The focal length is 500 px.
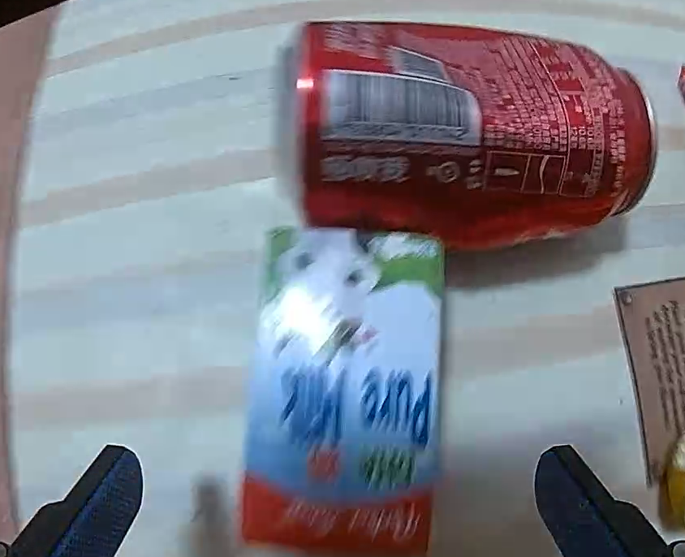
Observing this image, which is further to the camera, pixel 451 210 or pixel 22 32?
pixel 22 32

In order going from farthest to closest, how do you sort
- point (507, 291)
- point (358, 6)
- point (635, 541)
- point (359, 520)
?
point (358, 6) > point (507, 291) > point (359, 520) > point (635, 541)

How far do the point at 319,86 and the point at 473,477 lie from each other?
12.2cm

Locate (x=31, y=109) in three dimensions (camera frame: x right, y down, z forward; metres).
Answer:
(-0.143, -0.081, 0.189)

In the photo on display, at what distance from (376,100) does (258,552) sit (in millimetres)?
134

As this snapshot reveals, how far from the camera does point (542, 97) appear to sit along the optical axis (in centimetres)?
12.0

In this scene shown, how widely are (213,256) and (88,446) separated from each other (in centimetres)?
7.9

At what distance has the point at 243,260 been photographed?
0.165 metres

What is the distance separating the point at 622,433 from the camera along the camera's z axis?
0.147 metres

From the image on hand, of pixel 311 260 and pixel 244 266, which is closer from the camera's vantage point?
pixel 311 260

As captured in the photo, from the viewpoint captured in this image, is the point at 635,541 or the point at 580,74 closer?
the point at 635,541

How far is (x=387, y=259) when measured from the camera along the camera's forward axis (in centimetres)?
13.0

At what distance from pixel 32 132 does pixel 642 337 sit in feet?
0.866

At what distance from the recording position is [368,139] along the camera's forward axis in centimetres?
11.7

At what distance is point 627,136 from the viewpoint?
12.1 cm

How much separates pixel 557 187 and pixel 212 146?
0.123 metres

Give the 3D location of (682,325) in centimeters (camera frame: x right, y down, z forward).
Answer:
(13.1, 1.6, 15.9)

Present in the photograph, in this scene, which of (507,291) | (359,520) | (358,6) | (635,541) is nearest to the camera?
(635,541)

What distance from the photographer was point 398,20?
0.201 meters

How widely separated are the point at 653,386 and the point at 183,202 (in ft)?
0.603

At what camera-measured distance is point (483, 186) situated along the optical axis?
0.124 meters

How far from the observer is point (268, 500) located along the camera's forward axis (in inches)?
4.56

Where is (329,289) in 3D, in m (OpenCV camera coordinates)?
(-0.003, 0.003, 0.128)
